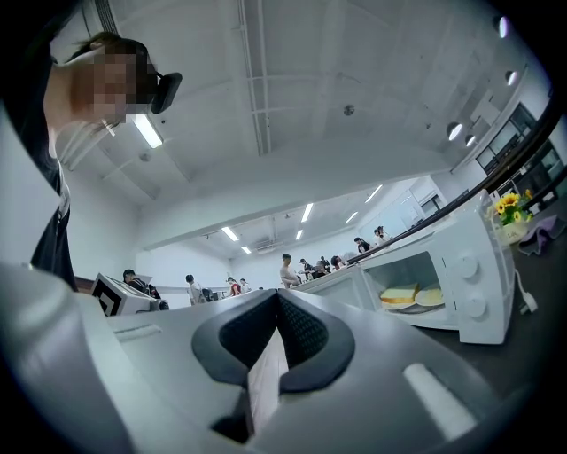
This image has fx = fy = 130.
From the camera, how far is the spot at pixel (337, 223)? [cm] 549.0 centimetres.
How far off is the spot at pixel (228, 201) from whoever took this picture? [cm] 219.2 centimetres.
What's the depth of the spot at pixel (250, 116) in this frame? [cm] 179.3 centimetres.
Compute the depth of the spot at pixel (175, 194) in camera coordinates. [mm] 2275 millimetres.
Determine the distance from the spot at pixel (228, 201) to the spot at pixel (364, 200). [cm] 492.7 centimetres.
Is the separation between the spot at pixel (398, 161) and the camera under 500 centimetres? Yes.
